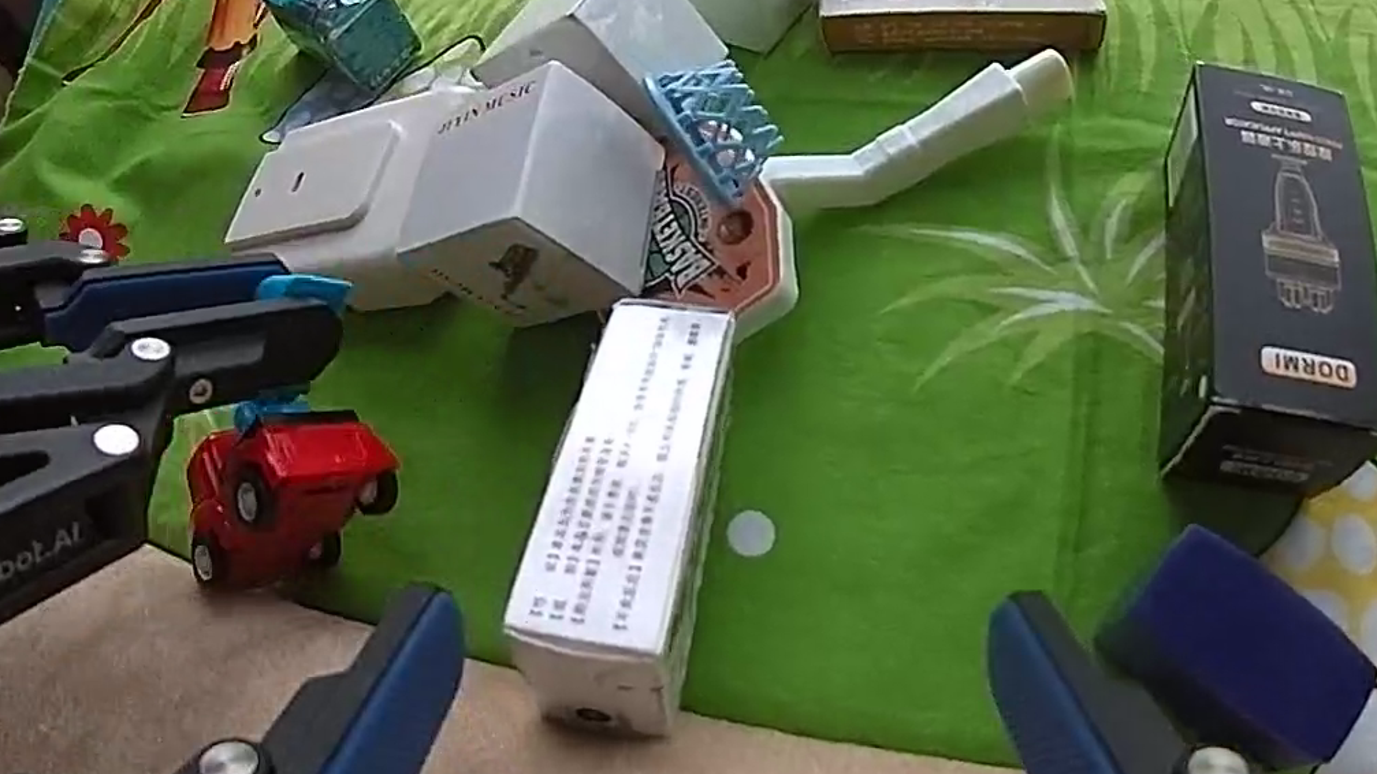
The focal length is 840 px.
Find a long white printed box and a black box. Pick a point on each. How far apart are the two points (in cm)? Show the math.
Long white printed box: at (596, 625), depth ≈ 11.2 cm
Black box: at (1273, 298), depth ≈ 12.8 cm
Offset across the image ≈ 12.6 cm
Depth offset = 12.8 - 11.2 = 1.6 cm
Distance = sqrt(offset across the image^2 + depth offset^2) = sqrt(12.6^2 + 1.6^2) = 12.7 cm
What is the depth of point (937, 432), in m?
0.171
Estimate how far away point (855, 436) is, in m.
0.175
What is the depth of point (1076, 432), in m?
0.165
